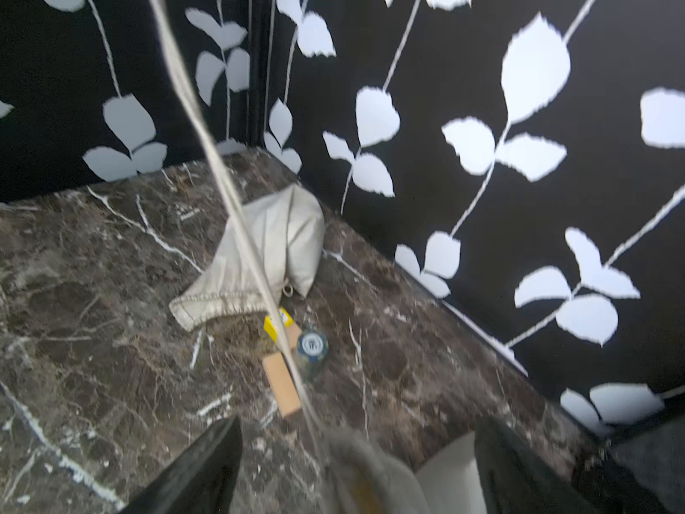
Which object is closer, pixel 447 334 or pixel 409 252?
pixel 447 334

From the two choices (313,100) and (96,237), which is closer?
(96,237)

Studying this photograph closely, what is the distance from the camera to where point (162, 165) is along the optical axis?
0.631m

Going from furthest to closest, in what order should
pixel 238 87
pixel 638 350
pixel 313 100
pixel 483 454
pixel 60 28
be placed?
pixel 238 87 → pixel 313 100 → pixel 60 28 → pixel 638 350 → pixel 483 454

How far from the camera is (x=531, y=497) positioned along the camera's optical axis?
0.062 metres

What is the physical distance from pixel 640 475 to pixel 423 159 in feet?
1.758

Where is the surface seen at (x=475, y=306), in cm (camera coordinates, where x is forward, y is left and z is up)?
(54.9, -26.1, -9.1)

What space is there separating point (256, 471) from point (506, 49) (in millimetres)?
565

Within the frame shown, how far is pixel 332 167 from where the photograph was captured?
64.5 centimetres

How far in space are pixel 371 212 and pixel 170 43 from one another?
1.491 ft

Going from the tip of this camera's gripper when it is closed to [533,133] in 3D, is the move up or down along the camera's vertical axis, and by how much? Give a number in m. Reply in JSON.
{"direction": "up", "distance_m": 0.210}

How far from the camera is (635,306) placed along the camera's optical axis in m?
0.380

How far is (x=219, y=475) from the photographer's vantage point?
0.270 ft

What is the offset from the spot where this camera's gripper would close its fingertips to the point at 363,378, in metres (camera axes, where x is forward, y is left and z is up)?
(0.322, -0.026, -0.113)

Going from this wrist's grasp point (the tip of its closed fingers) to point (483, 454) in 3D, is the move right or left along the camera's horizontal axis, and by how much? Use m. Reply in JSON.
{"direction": "right", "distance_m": 0.039}

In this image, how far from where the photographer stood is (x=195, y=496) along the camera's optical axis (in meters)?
0.071

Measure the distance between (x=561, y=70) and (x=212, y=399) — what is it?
0.563 metres

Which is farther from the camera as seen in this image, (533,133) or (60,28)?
(60,28)

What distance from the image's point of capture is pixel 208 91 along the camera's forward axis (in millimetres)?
614

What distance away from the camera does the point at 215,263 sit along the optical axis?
413mm

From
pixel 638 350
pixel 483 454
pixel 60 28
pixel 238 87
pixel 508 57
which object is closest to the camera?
pixel 483 454

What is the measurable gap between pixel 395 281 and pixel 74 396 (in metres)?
0.472

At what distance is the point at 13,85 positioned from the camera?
0.423 m

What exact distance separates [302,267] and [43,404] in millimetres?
316

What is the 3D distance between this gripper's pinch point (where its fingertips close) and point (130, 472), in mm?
327

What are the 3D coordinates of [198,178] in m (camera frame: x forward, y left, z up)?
(0.593, 0.286, 0.145)

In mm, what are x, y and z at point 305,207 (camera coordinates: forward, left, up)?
(471, 59, 74)
